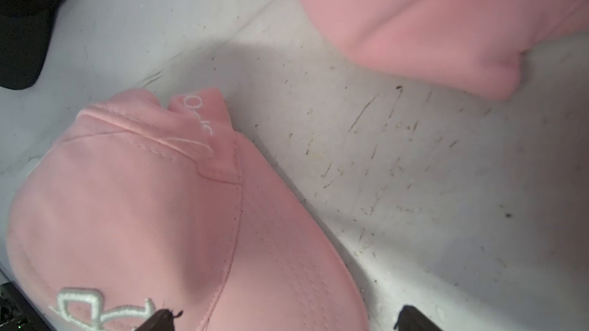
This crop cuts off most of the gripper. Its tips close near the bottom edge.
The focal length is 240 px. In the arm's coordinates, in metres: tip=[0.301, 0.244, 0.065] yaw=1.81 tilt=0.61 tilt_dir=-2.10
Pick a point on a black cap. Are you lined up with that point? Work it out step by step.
Black cap: pixel (16, 7)
Spot straight below the gripper: (320, 277)
Offset right in the image: about -0.305 m
Offset up in the image: about 0.205 m
Image right, in the arm's axes = (cos(yaw), sin(yaw)) = (cos(1.81), sin(1.81)) = (-0.237, 0.972)
Image up, in the arm's axes = (-sin(yaw), cos(yaw)) = (-0.972, -0.237)
Move = offset right * image right + offset up * image up = -0.305 * (-0.237, 0.972) + 0.205 * (-0.972, -0.237) = (-0.127, -0.345) m
Target = tip + move = (0.301, 0.244) + (-0.127, -0.345) = (0.174, -0.101) m
Distance to move = sqrt((-0.127)^2 + (-0.345)^2) = 0.368 m
Lined up (within 0.02 m)? 0.368 >= 0.02, so no
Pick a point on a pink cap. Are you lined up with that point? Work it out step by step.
Pink cap: pixel (444, 31)
Spot straight below the gripper: (320, 277)
Offset right in the image: about 0.054 m
Offset up in the image: about 0.111 m
Image right, in the arm's axes = (cos(yaw), sin(yaw)) = (cos(1.81), sin(1.81)) = (-0.237, 0.972)
Image up, in the arm's axes = (-sin(yaw), cos(yaw)) = (-0.972, -0.237)
Move = offset right * image right + offset up * image up = 0.054 * (-0.237, 0.972) + 0.111 * (-0.972, -0.237) = (-0.121, 0.026) m
Target = tip + move = (0.301, 0.244) + (-0.121, 0.026) = (0.180, 0.270) m
Distance to move = sqrt((-0.121)^2 + 0.026^2) = 0.124 m
Lined up (within 0.02 m)? 0.124 >= 0.02, so no
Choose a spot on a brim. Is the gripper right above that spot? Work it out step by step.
Brim: pixel (9, 48)
Spot straight below the gripper: (320, 277)
Offset right in the image: about -0.371 m
Offset up in the image: about 0.186 m
Image right, in the arm's axes = (cos(yaw), sin(yaw)) = (cos(1.81), sin(1.81)) = (-0.237, 0.972)
Image up, in the arm's axes = (-sin(yaw), cos(yaw)) = (-0.972, -0.237)
Move = offset right * image right + offset up * image up = -0.371 * (-0.237, 0.972) + 0.186 * (-0.972, -0.237) = (-0.093, -0.405) m
Target = tip + move = (0.301, 0.244) + (-0.093, -0.405) = (0.208, -0.161) m
Distance to move = sqrt((-0.093)^2 + (-0.405)^2) = 0.416 m
Lined up (within 0.02 m)? 0.416 >= 0.02, so no
